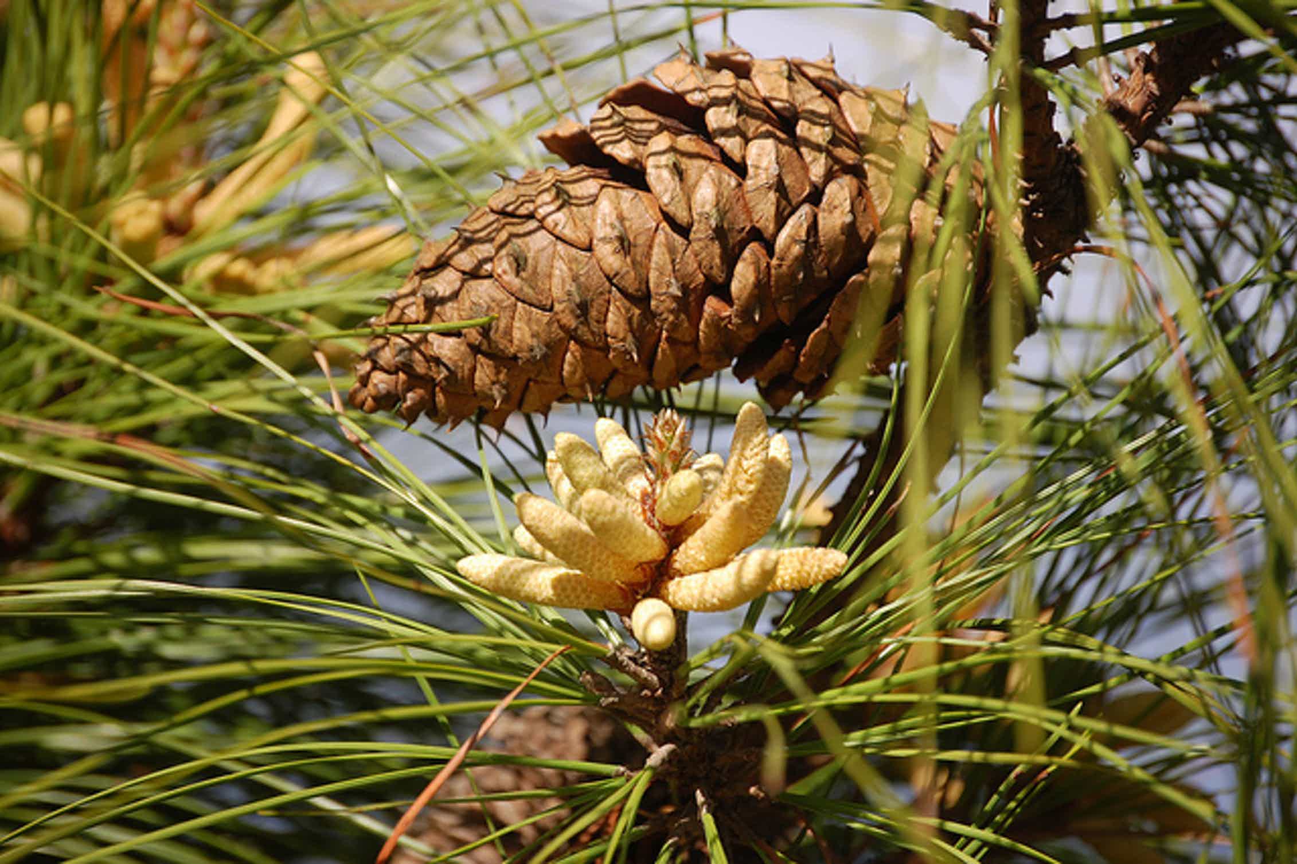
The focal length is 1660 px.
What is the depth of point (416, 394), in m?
0.262
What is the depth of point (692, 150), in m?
0.257
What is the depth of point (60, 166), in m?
0.333
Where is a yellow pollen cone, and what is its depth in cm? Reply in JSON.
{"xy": [541, 583], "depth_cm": 23.2}
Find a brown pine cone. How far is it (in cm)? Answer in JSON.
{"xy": [672, 246], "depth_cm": 25.2}
